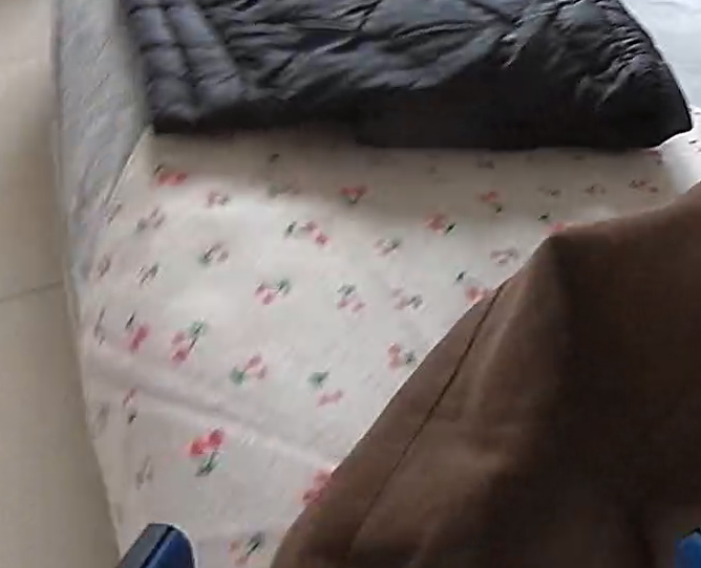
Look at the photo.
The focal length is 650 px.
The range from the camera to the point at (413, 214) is 0.294 meters.
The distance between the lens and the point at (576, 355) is 0.191 meters.
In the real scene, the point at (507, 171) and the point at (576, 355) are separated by 0.159 meters, point to point.
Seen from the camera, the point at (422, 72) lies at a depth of 0.312 meters.
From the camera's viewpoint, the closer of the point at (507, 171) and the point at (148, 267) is the point at (148, 267).
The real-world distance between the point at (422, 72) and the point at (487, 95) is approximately 0.037 meters.
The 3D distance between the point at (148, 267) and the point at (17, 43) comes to 1.107 meters.
